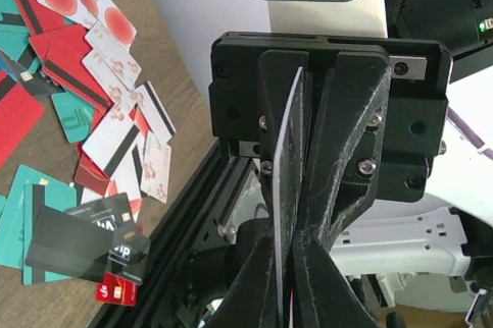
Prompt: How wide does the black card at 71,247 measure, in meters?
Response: Close to 0.051 m.

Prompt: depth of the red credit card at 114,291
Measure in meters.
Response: It's 0.407 m away.

